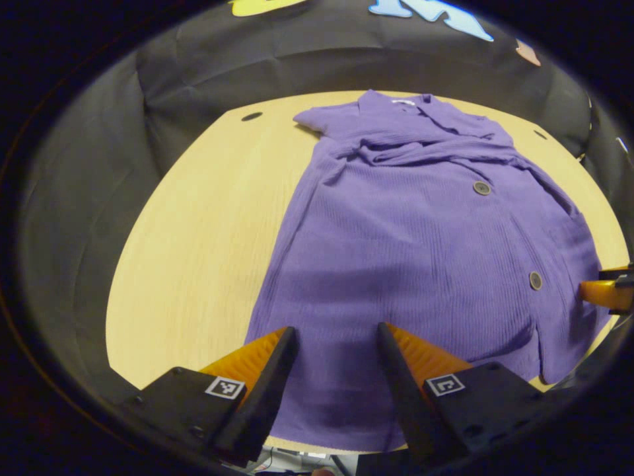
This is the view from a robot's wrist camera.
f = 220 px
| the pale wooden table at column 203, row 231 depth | 9.0 inches |
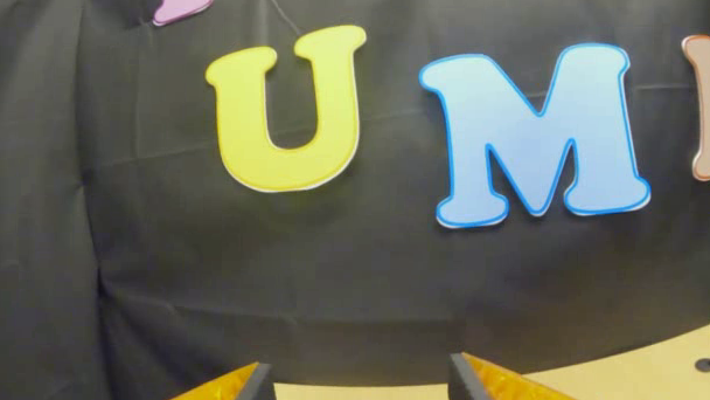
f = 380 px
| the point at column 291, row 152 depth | 28.1 inches |
